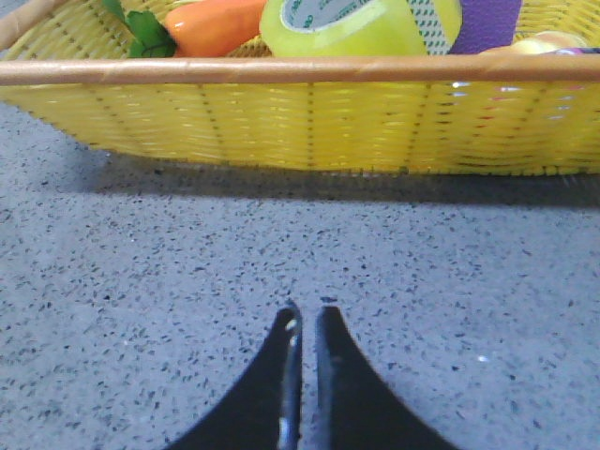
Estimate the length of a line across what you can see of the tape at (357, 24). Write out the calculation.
Physical size ≈ 11.5 cm
Edges: (261, 28), (459, 28)
Apparent size = 459 - 261 = 198 px
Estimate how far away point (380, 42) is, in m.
0.235
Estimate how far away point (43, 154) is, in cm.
26.6
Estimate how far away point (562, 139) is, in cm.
20.3
